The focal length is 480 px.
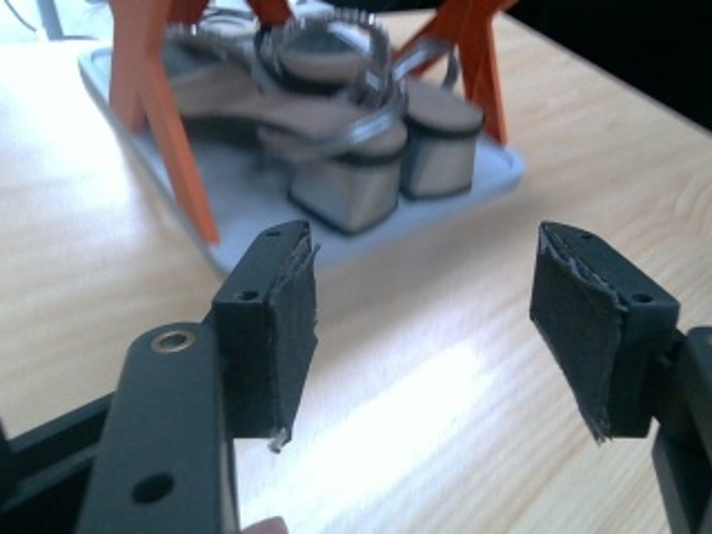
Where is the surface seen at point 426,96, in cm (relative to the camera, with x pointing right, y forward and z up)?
(4.3, 29.4, 10.5)

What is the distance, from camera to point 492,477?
0.201 metres

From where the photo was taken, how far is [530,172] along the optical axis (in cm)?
36.9

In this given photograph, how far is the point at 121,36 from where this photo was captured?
0.798 ft

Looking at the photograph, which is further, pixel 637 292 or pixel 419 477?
pixel 419 477

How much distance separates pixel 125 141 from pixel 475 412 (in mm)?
267

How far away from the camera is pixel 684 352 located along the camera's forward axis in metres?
0.069

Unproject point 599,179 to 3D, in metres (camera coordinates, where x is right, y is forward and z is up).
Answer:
(0.200, 0.381, 0.072)

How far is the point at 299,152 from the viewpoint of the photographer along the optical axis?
0.720 ft

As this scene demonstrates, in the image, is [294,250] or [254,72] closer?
[294,250]

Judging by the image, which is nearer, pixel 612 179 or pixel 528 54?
pixel 612 179

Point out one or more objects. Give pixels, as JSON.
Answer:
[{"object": "sandals", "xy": [352, 123]}]

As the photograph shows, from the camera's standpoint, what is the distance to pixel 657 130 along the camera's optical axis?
1.521 ft

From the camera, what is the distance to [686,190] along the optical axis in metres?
0.392

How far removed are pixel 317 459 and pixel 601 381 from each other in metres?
0.143

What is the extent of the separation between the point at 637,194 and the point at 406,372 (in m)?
0.271

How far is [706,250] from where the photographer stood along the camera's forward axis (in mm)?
337

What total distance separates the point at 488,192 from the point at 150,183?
0.215 m
